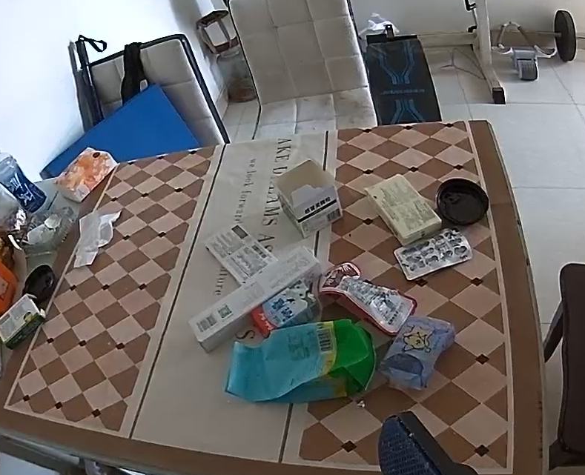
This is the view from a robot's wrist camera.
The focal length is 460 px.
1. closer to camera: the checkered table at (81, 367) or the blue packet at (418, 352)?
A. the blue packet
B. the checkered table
A
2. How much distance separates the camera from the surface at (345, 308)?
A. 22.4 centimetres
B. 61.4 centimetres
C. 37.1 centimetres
B
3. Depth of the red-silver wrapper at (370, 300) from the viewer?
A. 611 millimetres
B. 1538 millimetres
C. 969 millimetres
A
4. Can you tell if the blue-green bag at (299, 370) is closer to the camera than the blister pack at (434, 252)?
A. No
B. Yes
B
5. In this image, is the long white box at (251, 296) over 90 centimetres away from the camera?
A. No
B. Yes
A
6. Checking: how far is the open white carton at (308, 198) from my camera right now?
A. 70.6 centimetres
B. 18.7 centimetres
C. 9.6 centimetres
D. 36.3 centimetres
A
